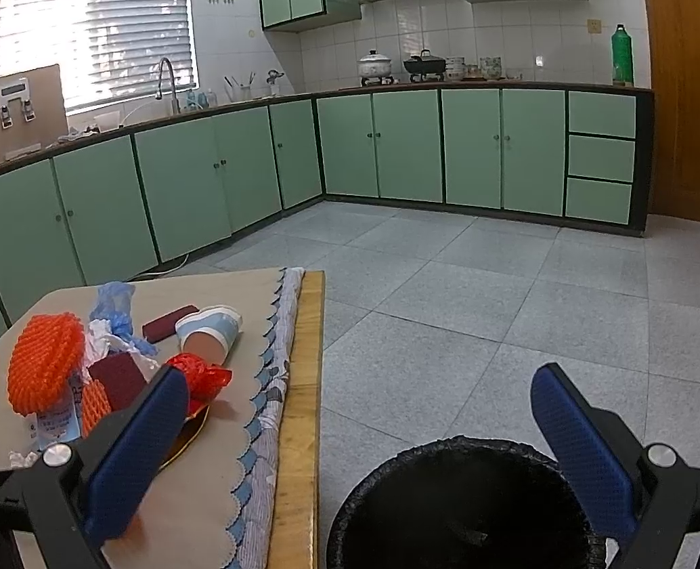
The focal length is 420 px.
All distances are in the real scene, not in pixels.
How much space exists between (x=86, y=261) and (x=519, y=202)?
2.228 meters

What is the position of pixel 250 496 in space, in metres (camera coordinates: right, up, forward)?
(-0.079, -0.167, 0.290)

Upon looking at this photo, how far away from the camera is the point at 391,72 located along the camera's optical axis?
2.535 meters

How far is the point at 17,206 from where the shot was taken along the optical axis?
4.318 feet

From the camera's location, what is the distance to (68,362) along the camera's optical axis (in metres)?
0.327

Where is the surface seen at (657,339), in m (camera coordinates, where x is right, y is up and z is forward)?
(1.005, -0.203, 1.088)

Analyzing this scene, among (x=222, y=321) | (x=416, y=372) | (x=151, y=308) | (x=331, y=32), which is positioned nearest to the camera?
(x=222, y=321)

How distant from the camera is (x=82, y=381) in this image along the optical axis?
1.157ft

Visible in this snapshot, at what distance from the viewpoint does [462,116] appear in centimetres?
209.0

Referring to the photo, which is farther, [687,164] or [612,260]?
[687,164]

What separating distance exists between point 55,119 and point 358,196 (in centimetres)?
193.5

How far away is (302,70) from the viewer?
3.128m

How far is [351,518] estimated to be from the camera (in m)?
0.476

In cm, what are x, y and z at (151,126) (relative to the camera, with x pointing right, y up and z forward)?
(-97.5, 75.2, 175.8)

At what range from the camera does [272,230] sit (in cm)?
246.8

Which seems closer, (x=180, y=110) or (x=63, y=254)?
(x=63, y=254)

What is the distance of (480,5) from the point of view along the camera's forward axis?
213.9cm

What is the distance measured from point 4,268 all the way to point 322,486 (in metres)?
1.564

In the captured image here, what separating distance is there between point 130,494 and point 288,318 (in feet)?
1.458

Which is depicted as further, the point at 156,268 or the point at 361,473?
the point at 156,268

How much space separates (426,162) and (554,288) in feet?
3.872

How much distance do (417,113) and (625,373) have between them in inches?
71.53

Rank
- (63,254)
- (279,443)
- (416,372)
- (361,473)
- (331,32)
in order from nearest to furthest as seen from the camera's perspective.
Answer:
(279,443) < (361,473) < (416,372) < (63,254) < (331,32)
